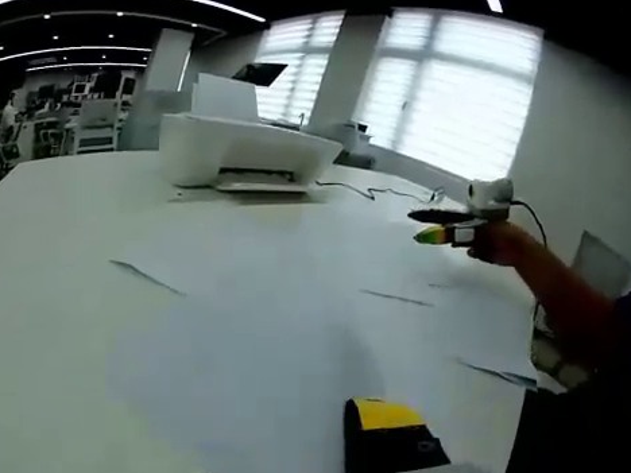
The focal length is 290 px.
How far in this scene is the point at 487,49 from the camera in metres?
1.88

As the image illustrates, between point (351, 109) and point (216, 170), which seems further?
point (351, 109)

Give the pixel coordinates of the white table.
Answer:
(24, 282)

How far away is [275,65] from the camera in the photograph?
8.413 ft

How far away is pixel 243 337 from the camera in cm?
21.2

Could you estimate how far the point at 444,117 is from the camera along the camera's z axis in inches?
90.49

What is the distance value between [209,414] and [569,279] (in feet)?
1.75

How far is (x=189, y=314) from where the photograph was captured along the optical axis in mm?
219

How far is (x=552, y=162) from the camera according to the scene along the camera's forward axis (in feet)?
5.50

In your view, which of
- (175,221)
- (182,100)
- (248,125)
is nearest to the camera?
(175,221)

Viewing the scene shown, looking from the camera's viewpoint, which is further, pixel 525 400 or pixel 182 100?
pixel 182 100

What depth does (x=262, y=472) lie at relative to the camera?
0.368 ft

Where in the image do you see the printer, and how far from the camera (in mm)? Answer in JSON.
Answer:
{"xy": [243, 146], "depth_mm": 579}

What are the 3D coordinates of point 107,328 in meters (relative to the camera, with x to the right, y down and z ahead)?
(-0.168, 0.066, 0.172)

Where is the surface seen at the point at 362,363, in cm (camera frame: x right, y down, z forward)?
(3.7, 10.4, 21.5)

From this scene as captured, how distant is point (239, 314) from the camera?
0.24 meters

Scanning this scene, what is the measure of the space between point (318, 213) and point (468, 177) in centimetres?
215.9

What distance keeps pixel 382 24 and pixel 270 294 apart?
345.4cm

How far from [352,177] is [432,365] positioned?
1.12 metres
